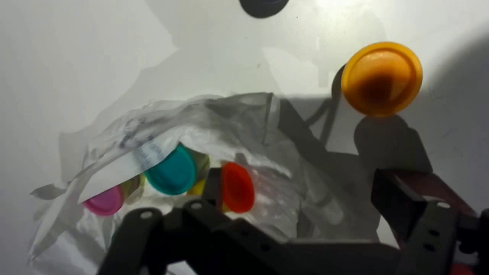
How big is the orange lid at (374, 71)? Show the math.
Real size ≈ 5.1 cm
Edges: (356, 53), (408, 105)
Apparent size = √((408 − 356)² + (105 − 53)²) = 74 px
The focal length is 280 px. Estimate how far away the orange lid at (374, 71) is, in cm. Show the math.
Distance = focal length × real size / apparent size = 280 × 5.1 / 74 = 19.3 cm
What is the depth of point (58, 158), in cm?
36.0
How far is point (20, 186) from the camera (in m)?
0.394
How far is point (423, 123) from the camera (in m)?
0.246
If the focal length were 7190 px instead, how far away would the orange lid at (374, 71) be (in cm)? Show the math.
Distance = focal length × real size / apparent size = 7190 × 5.1 / 74 = 495.5 cm
